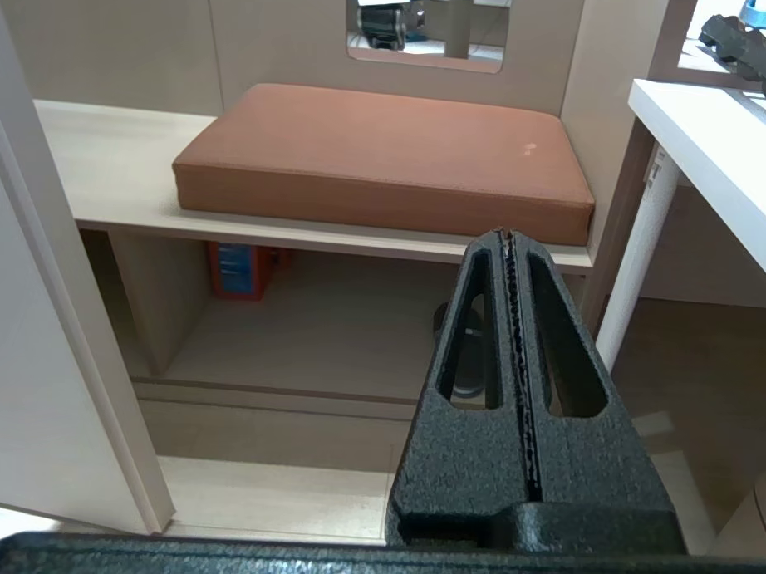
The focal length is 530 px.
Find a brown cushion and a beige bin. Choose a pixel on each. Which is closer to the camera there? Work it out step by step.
Brown cushion: at (330, 155), depth ~ 88.4 cm
Beige bin: at (758, 527), depth ~ 69.9 cm
Depths: 69.9 < 88.4
Closer to the camera: beige bin
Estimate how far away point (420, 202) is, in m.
0.86
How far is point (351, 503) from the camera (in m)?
0.94
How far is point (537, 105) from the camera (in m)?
1.20
